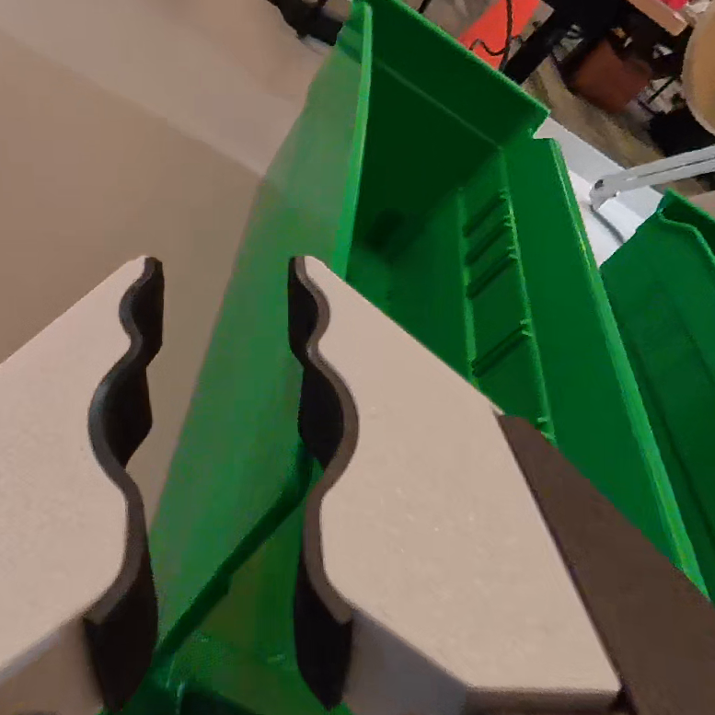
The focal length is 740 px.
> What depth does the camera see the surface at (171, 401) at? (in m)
0.246 m
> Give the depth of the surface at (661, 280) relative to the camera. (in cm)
38.6 cm
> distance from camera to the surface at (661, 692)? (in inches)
2.7 in
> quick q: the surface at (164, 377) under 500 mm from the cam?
Yes
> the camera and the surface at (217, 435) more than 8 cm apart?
Yes
